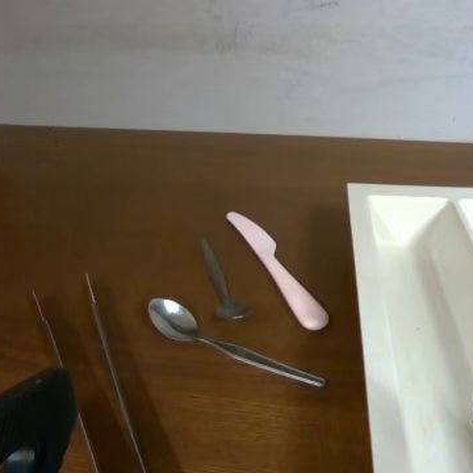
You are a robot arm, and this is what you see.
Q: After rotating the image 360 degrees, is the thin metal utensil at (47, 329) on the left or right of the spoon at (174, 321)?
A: left
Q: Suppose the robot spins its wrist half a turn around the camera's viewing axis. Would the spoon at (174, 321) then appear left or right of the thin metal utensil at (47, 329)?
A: left
